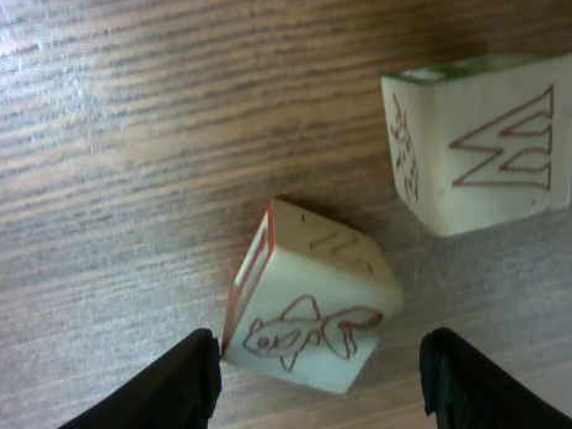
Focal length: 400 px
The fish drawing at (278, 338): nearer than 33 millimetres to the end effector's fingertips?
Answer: Yes
